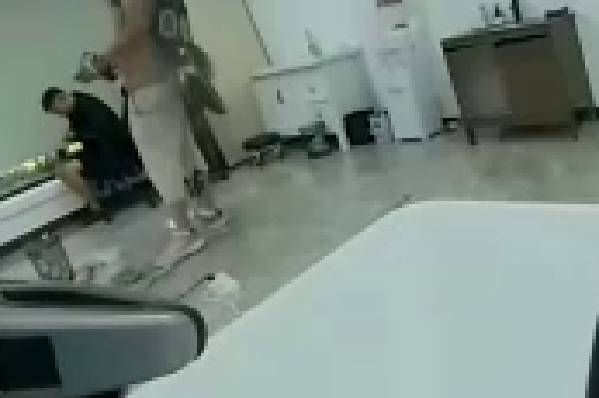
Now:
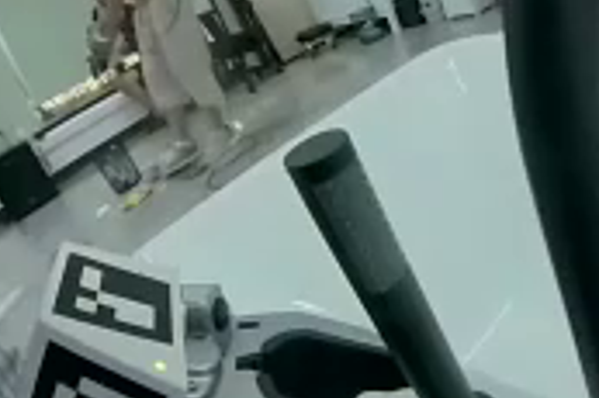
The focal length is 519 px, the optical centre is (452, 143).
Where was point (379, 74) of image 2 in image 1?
[329, 196]
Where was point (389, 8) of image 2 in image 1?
[339, 125]
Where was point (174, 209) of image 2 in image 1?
hidden
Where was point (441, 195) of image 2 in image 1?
[402, 354]
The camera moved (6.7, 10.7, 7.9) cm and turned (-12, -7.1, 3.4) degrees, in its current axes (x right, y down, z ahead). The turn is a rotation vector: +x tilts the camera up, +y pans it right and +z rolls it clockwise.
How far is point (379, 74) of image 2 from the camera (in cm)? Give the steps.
Same point in image 1: (329, 196)
Lens distortion: small
Without the rotation = (329, 196) rotated by (12, 7.1, -3.4) degrees = (396, 92)
Shift in y = 92 − 74 = 18 px
Pixels from centre = 92 − 143 = -51 px
Depth = (focal length × move down − pixels from centre × move ahead) ÷ shift = (519 × 10.7 − (-51) × 7.9) ÷ 18 = (5553.3 − (-402.9)) ÷ 18 = 5956.2 ÷ 18 = 330.9 cm
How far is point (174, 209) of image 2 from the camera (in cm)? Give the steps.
Same point in image 1: hidden, so can't triangulate
Depth by eye ≈ 241.9 cm
